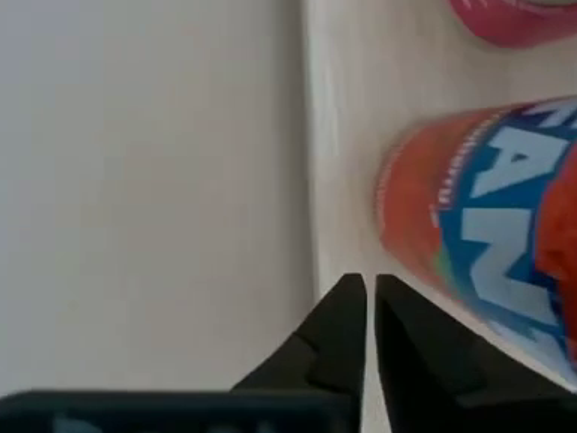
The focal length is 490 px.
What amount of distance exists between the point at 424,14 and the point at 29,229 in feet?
0.54

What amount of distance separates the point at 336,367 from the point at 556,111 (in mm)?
82

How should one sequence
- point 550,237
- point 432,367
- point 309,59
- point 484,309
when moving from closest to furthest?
point 432,367
point 550,237
point 484,309
point 309,59

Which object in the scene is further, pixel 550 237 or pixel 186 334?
pixel 186 334

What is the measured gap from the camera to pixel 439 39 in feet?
0.58

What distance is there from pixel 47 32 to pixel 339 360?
0.561 ft

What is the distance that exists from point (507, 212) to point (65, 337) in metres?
0.16

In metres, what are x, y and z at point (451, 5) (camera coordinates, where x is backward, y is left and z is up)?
(-0.172, -0.060, 0.078)

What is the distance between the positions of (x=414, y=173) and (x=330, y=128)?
4.7 centimetres

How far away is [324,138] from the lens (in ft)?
0.60

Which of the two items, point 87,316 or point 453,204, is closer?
point 453,204

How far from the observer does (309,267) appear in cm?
19.3

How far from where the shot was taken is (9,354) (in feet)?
0.58

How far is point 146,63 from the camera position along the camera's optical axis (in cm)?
18.5

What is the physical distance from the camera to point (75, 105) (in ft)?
0.59

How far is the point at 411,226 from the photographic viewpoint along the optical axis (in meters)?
0.14

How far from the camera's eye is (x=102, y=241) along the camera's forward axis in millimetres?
182

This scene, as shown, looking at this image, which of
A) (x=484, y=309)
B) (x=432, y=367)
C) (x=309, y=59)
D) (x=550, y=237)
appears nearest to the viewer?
(x=432, y=367)

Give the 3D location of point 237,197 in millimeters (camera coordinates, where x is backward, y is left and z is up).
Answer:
(-189, 19, 8)

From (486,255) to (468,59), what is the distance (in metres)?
0.10

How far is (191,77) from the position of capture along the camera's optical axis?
188mm

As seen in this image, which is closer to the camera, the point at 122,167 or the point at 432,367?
the point at 432,367

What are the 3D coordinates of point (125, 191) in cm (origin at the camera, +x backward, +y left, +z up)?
(-18.3, 6.0, 0.9)
